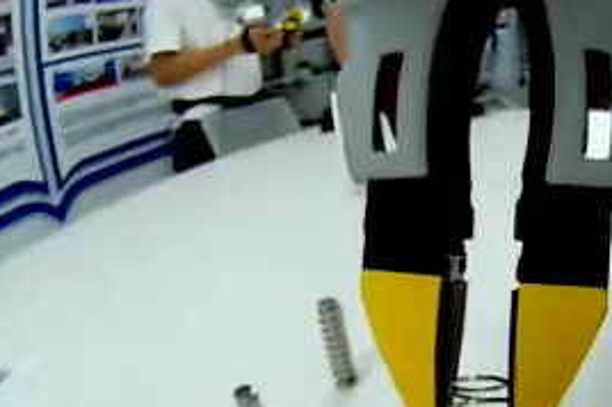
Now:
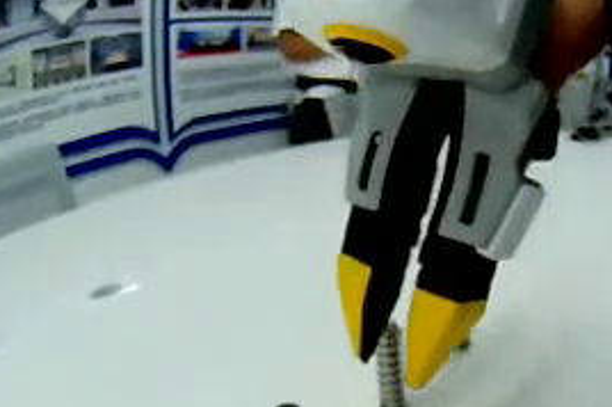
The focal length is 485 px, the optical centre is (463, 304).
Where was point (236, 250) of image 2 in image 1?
[116, 306]
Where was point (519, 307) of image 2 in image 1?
hidden
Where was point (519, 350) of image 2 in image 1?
hidden
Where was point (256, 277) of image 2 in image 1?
[137, 336]
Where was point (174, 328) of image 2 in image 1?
out of view
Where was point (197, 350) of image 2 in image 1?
out of view
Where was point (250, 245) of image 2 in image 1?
[130, 299]
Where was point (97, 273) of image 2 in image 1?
out of view
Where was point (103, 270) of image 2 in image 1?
out of view
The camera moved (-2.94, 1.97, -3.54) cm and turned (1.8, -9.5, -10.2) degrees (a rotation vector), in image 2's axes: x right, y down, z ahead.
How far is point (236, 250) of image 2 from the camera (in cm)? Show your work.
Same point in image 1: (116, 306)
Lens distortion: too large to triangulate
Estimated depth: about 50.9 cm
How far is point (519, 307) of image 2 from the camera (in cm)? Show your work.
Same point in image 1: hidden, so can't triangulate
Estimated depth: about 39.8 cm
